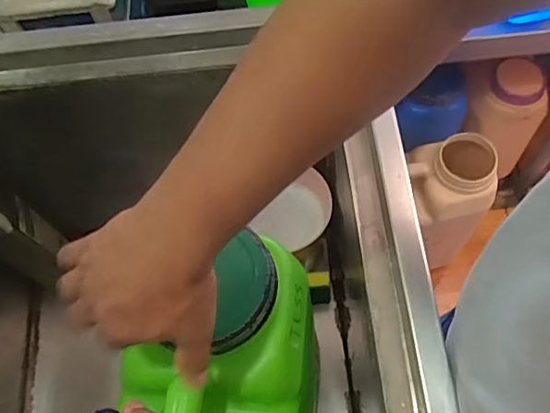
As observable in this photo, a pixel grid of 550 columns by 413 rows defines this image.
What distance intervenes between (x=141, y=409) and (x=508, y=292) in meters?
0.284

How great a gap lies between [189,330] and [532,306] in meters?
0.220

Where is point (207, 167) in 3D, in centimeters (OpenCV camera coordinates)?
(-3.6, -2.1, 29.3)

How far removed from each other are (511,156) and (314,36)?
3.832ft

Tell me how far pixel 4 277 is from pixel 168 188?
26.38 inches

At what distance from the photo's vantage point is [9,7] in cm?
78.7

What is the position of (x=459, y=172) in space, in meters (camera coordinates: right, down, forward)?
(0.376, -0.067, 1.036)

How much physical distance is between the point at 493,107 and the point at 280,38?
1.017m

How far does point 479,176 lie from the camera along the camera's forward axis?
3.374 ft

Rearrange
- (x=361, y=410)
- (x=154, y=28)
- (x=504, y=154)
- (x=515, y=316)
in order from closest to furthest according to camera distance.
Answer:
(x=515, y=316), (x=154, y=28), (x=361, y=410), (x=504, y=154)

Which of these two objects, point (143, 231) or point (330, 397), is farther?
point (330, 397)

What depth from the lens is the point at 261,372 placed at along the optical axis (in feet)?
1.475

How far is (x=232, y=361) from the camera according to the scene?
0.450m

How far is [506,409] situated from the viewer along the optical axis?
30.0 cm

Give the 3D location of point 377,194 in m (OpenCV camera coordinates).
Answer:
(0.100, -0.010, 0.500)

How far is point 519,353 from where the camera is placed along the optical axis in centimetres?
30.5

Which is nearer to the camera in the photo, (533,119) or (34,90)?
(34,90)

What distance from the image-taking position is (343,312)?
2.843 feet

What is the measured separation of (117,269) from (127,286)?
14 mm

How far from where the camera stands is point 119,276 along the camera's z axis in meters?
0.335

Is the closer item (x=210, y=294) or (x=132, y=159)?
(x=210, y=294)

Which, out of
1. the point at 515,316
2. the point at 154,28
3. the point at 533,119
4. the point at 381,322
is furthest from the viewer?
the point at 533,119

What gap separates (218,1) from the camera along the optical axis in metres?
1.012
